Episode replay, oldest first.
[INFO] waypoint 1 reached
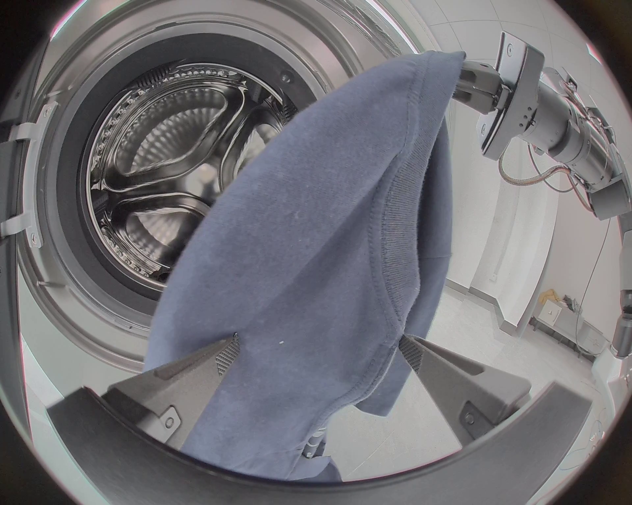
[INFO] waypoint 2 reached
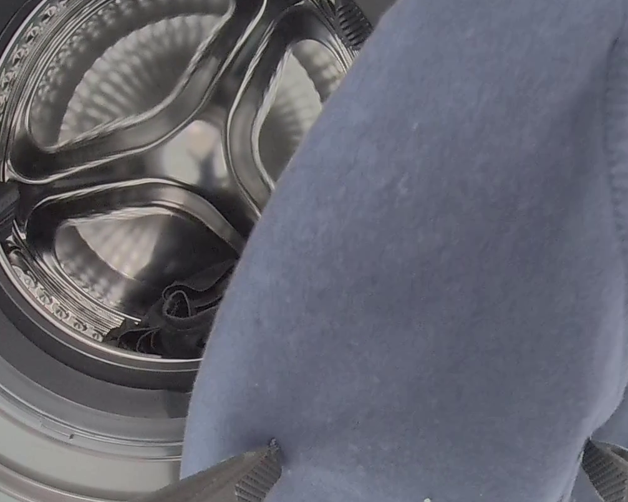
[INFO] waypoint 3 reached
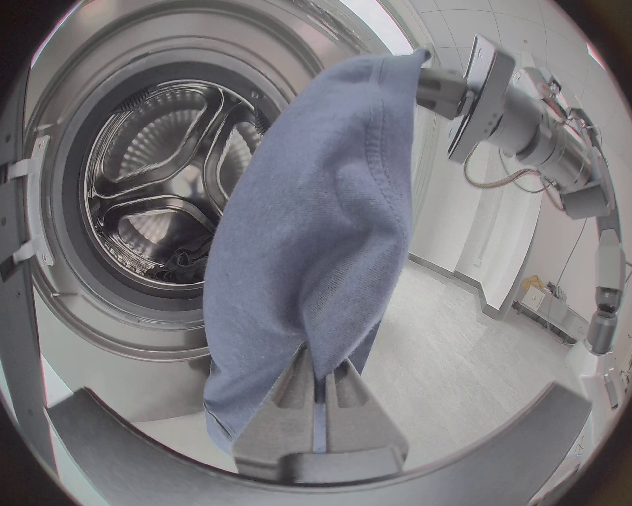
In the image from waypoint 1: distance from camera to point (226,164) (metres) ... 0.338
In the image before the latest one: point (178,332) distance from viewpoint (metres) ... 0.233
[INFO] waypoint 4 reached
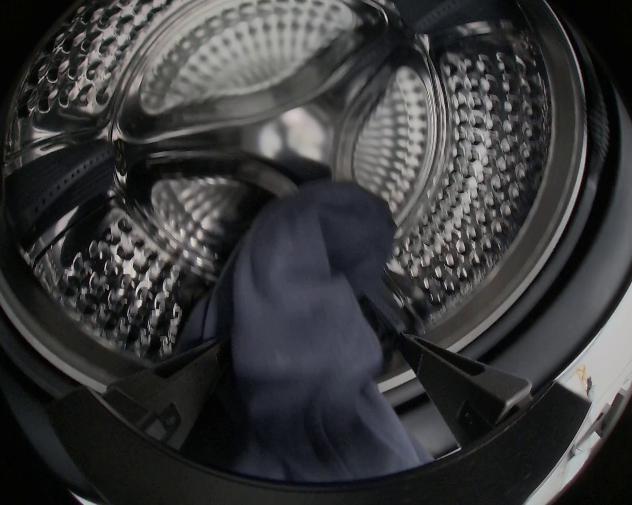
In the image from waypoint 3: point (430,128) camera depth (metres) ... 1.433
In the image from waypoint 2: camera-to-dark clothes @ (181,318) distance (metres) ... 0.240
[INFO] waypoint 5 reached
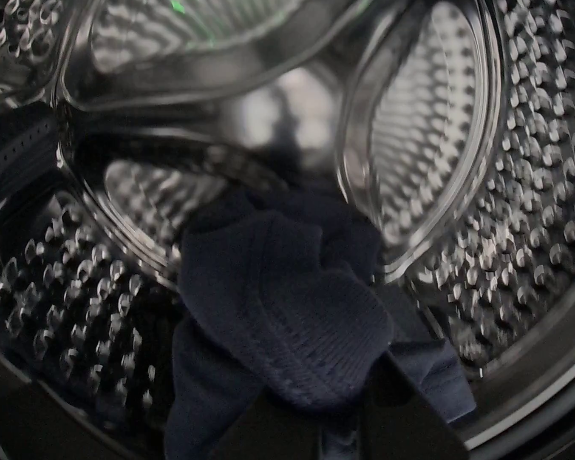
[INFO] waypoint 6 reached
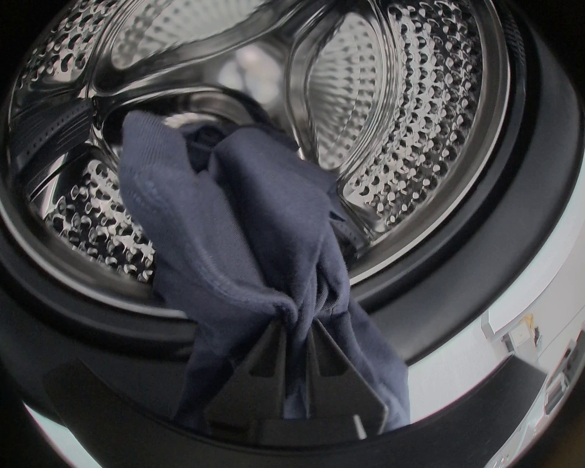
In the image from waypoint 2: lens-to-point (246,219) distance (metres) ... 0.454
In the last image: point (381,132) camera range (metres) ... 0.240
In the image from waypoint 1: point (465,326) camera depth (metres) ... 0.904
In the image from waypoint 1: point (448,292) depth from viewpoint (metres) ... 1.613
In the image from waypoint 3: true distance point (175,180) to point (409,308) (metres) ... 1.253
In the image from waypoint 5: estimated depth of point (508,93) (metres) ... 0.143
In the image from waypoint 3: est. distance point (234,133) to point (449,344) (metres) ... 1.247
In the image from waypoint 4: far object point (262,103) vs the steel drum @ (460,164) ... steel drum @ (460,164)
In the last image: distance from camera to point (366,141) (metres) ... 0.269
